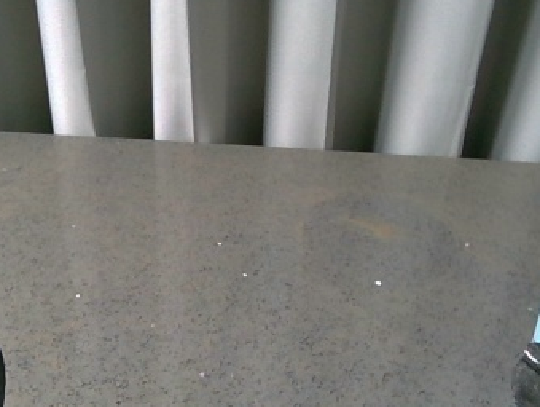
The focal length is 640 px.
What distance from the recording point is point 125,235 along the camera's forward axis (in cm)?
56.8

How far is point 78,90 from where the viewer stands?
706mm

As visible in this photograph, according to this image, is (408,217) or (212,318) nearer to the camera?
(212,318)

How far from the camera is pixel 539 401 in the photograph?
9.8 centimetres

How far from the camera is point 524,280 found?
1.827ft

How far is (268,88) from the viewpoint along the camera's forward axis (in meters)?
0.738

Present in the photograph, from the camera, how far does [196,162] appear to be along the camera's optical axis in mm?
714

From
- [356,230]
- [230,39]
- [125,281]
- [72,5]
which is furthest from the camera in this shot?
[230,39]

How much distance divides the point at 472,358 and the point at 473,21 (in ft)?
1.175

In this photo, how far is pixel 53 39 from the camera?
678mm

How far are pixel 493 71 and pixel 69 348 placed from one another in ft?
1.806

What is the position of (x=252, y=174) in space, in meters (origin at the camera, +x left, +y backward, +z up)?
(0.020, -0.695, 0.031)

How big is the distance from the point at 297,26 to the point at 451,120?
0.202m

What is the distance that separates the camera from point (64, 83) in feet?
2.321

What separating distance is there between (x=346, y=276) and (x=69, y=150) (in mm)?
366

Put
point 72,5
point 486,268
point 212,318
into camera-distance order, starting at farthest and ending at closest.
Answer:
point 72,5
point 486,268
point 212,318

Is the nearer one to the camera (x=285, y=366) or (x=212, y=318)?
(x=285, y=366)

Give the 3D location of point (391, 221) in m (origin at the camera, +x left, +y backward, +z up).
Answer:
(-0.114, -0.627, -0.017)

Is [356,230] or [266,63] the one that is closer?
[356,230]

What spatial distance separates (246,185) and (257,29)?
17.4 cm

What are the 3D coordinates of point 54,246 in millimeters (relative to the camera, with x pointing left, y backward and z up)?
(190, -544, -38)

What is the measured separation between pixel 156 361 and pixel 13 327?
4.45 inches

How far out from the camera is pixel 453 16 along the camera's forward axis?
663 millimetres
